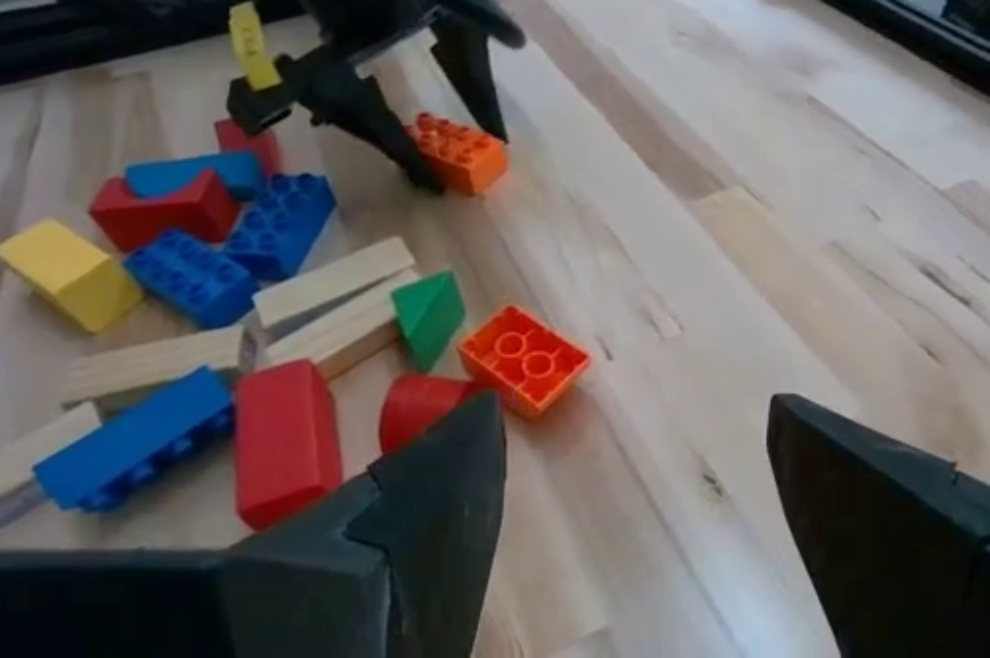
Query: After applying np.flipud to the image, which would appear higher, the red block @ (289, 465) or the yellow block @ (79, 277)?
Result: the red block
Query: Does the long studded blue brick @ (275, 234) lie within pixel columns width / 2 to width?
Result: no
Query: Suppose the long studded blue brick @ (275, 234) and the yellow block @ (79, 277) trade spots. Would the long studded blue brick @ (275, 234) then be the one farther left in the image?
Result: yes
Query: Suppose a hand presses on the camera-view right side of the red block @ (289, 465) and shoves it sideways; will the red block @ (289, 465) go away from the gripper or toward the gripper?
Result: away from the gripper
Query: Would the yellow block @ (79, 277) have to move rightward in the image to sit directly above or below the red block @ (289, 465)?
Result: yes
